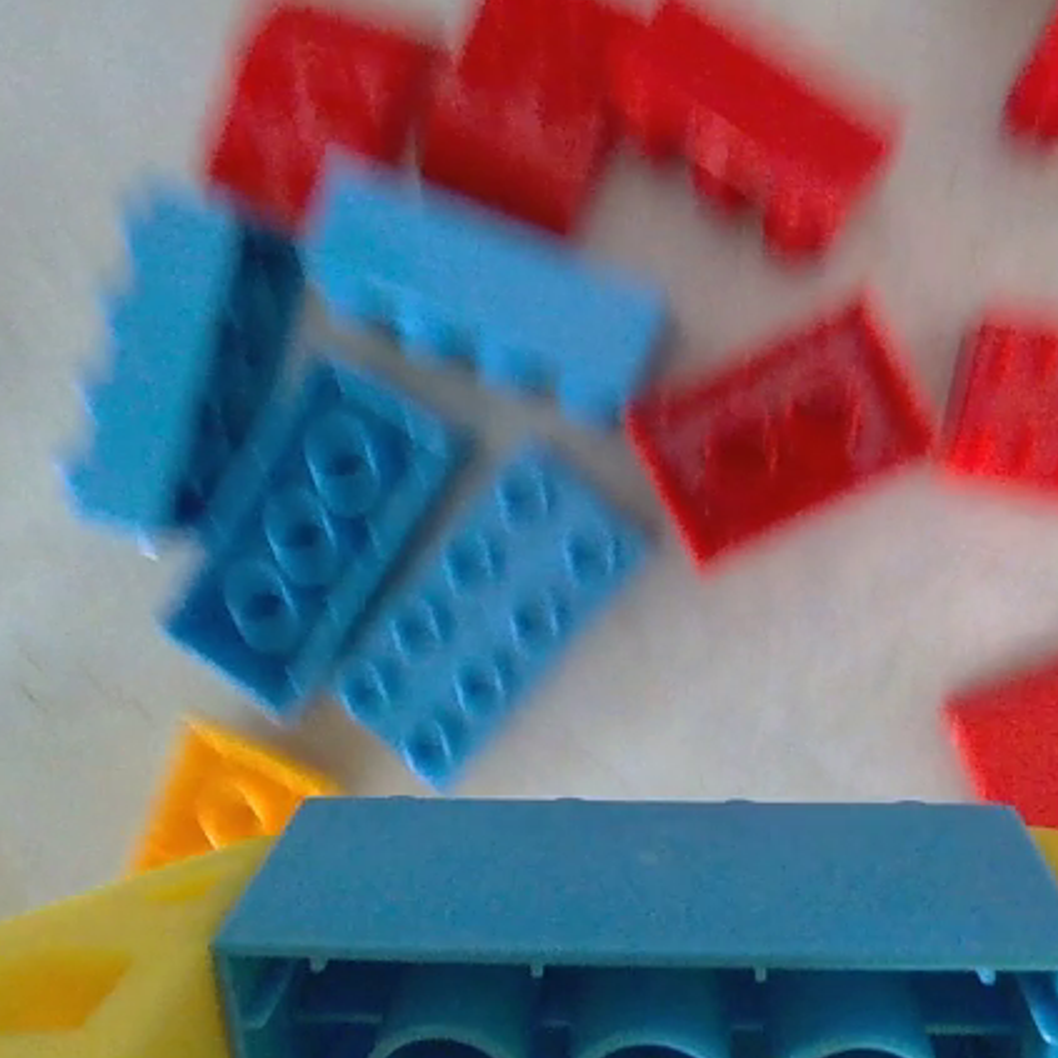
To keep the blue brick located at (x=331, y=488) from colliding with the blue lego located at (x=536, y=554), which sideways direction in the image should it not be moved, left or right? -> right
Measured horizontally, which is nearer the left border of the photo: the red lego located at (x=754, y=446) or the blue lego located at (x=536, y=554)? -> the blue lego
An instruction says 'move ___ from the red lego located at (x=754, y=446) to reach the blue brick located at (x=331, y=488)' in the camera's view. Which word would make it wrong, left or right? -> right
